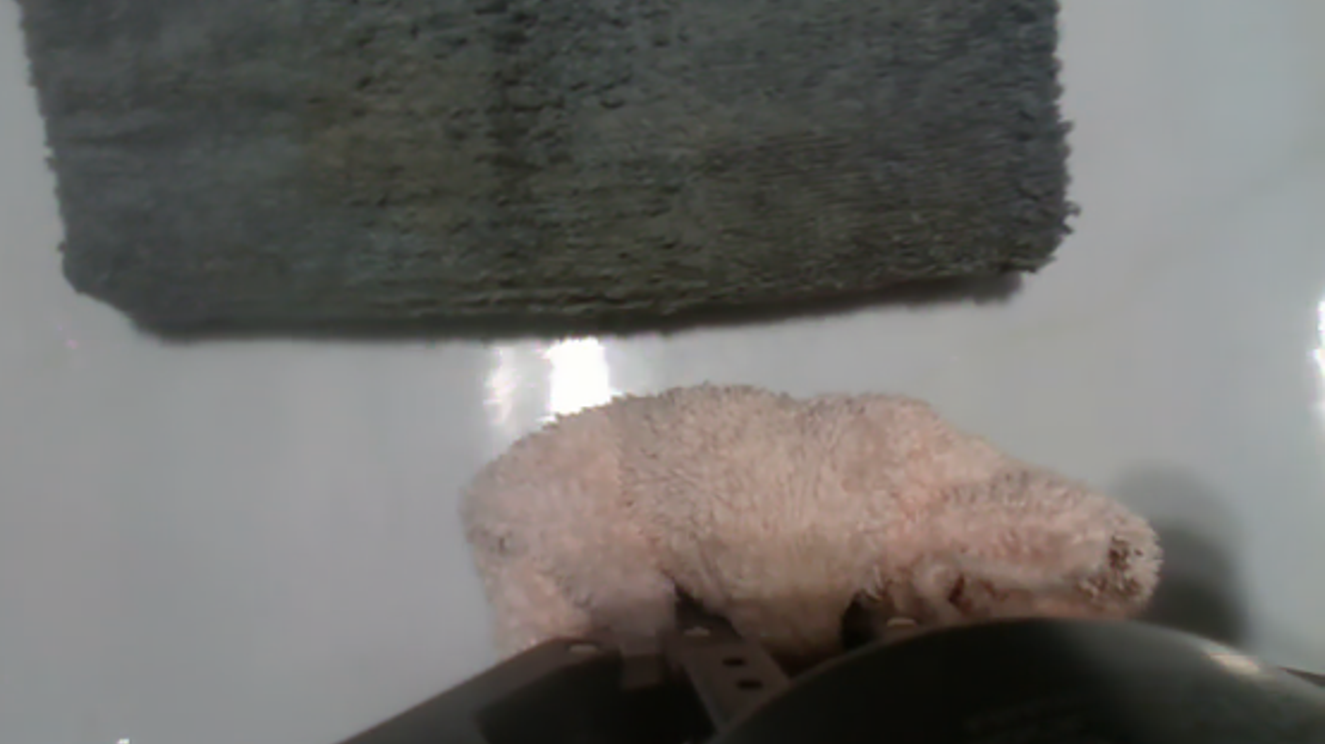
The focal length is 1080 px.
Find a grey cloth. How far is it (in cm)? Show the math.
Position in the image: (398, 123)
Endpoints: (49, 129), (1065, 129)
Size in the image = 1065 - 49 = 1016 px
Actual size ≈ 18.4 cm
Distance = focal length * actual size / size in the image = 1080 * 18.4 / 1016 = 19.6 cm
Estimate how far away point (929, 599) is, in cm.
14.3
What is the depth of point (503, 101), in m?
0.191
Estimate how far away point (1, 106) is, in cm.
24.2
